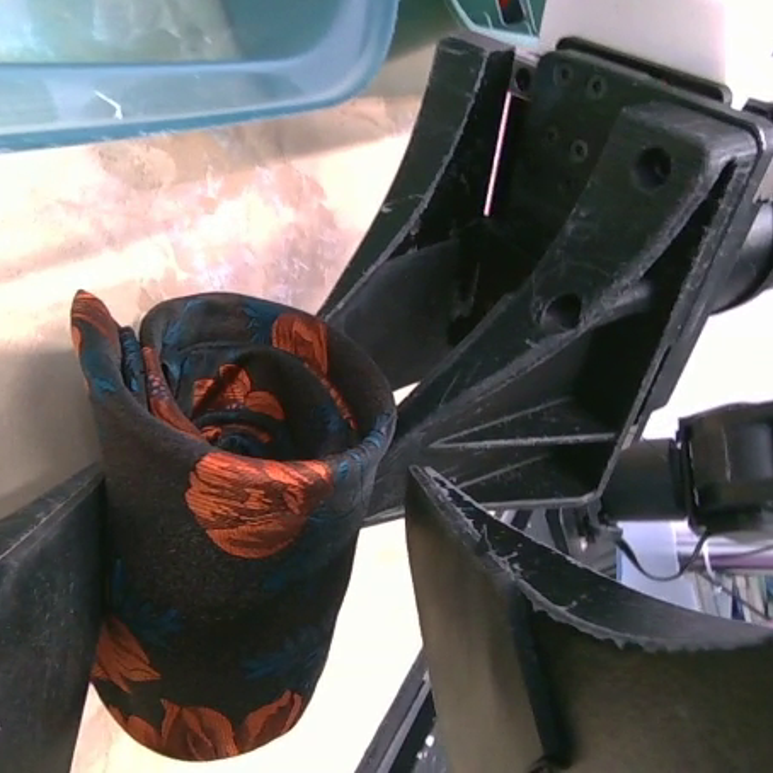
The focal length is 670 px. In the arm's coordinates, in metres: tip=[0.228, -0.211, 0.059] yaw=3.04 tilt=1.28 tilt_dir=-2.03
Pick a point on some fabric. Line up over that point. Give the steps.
Fabric: at (246, 419)
Where the gripper would land: (114, 492)
Gap right in the image ≈ -0.005 m, after correcting for the viewing angle (in raw pixels, the point is right of the landing spot)
Gap up in the image ≈ 0.013 m
Image right, in the arm's axes = (cos(yaw), sin(yaw)) = (cos(3.04), sin(3.04)) = (-0.995, 0.101)
Image up, in the arm's axes = (-sin(yaw), cos(yaw)) = (-0.101, -0.995)
Move = gap right × image right + gap up × image up = -0.005 × (-0.995, 0.101) + 0.013 × (-0.101, -0.995) = (0.004, -0.013) m
Goal = tip + move = (0.228, -0.211) + (0.004, -0.013) = (0.232, -0.224) m
Distance to move = √(0.004² + (-0.013)²) = 0.014 m
Already lined up (within 0.02 m)? 0.014 < 0.02, so yes
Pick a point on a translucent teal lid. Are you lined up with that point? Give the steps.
Translucent teal lid: at (295, 19)
Where the gripper would land: (114, 492)
Gap right in the image ≈ 0.004 m
Gap up in the image ≈ 0.123 m
Image right, in the arm's axes = (cos(yaw), sin(yaw)) = (cos(3.04), sin(3.04)) = (-0.995, 0.101)
Image up, in the arm's axes = (-sin(yaw), cos(yaw)) = (-0.101, -0.995)
Move = gap right × image right + gap up × image up = 0.004 × (-0.995, 0.101) + 0.123 × (-0.101, -0.995) = (-0.016, -0.122) m
Goal = tip + move = (0.228, -0.211) + (-0.016, -0.122) = (0.212, -0.333) m
Distance to move = √((-0.016)² + (-0.122)²) = 0.123 m
Lined up (within 0.02 m)? 0.123 ≥ 0.02, so no
